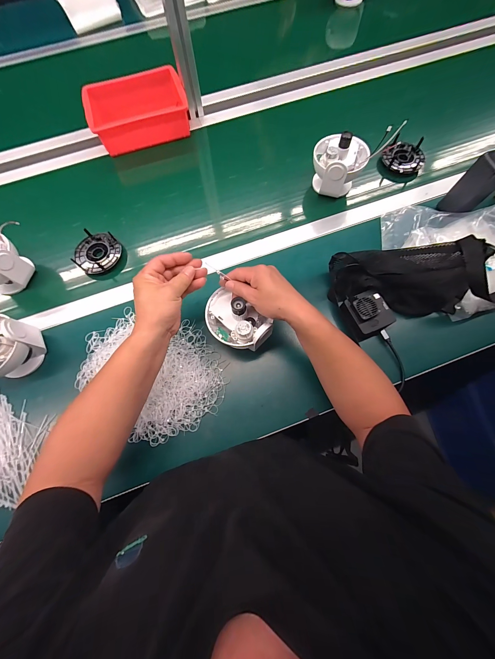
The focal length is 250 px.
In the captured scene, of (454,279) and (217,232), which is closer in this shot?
(454,279)

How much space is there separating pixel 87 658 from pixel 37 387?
0.443 metres

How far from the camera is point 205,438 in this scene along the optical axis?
17.34 inches

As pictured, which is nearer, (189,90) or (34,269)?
(34,269)

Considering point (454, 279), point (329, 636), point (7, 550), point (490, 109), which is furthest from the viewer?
point (490, 109)

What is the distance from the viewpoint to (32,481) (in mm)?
291

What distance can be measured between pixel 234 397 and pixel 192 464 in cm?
12.6

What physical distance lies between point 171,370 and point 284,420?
0.223m

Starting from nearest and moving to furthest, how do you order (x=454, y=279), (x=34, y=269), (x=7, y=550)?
(x=7, y=550) < (x=454, y=279) < (x=34, y=269)

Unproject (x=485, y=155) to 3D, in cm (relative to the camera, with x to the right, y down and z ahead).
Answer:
(41.9, -30.6, 43.4)

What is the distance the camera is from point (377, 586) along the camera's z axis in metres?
0.171

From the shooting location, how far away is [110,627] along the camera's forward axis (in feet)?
0.579

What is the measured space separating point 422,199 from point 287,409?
0.548 meters

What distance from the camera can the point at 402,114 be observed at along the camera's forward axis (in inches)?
27.48

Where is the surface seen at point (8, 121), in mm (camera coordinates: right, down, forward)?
(-1045, -911, 1077)

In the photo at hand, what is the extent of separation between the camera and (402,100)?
68.9 cm

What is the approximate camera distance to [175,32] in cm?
52.3

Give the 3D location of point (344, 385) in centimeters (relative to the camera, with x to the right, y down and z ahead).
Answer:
(14.5, 8.4, 36.9)

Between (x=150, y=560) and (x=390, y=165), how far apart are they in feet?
2.700

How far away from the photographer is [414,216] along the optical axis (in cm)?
52.1

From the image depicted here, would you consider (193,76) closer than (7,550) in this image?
No

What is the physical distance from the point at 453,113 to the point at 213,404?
0.959 m

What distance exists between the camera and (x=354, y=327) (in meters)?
0.469
